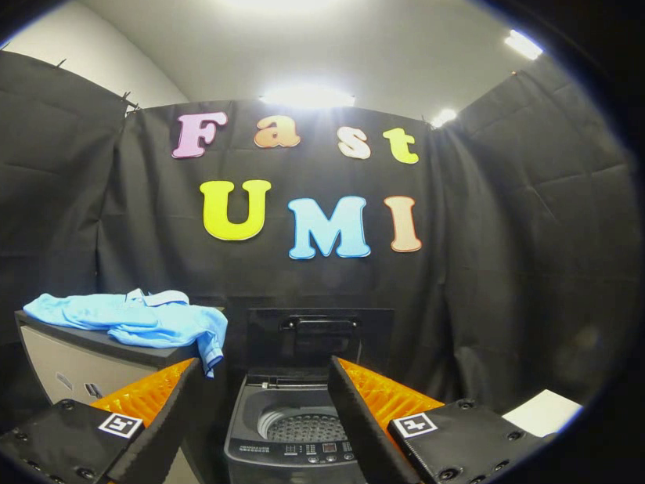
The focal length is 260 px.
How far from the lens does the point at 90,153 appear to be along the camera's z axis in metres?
0.72

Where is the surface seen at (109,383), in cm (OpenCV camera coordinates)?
(-31.7, 25.0, 23.1)

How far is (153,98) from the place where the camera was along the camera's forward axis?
49.73 inches

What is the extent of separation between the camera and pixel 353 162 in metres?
1.20

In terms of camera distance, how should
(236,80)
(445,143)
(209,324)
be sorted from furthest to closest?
(236,80) → (445,143) → (209,324)

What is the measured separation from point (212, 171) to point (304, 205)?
1.548 feet

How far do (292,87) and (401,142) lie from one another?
160.2 cm

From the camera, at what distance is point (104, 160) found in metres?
0.81

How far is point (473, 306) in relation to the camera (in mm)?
915

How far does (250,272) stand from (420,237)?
810mm

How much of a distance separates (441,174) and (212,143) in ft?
3.92

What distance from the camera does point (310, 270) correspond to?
108.0 cm

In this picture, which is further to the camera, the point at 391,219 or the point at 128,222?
the point at 391,219

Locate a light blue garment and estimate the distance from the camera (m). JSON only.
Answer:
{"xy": [139, 320], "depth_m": 0.283}

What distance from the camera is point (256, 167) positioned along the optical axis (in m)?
1.13

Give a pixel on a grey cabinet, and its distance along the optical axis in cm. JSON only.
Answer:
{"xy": [77, 361], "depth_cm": 22.1}

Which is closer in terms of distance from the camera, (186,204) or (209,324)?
(209,324)

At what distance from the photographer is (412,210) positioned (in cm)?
119.0

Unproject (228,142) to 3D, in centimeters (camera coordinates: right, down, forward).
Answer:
(-43.8, -58.1, 112.2)

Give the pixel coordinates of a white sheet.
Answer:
(542,412)

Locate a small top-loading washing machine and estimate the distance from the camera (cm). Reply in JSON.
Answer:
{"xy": [296, 447], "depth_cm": 34.2}
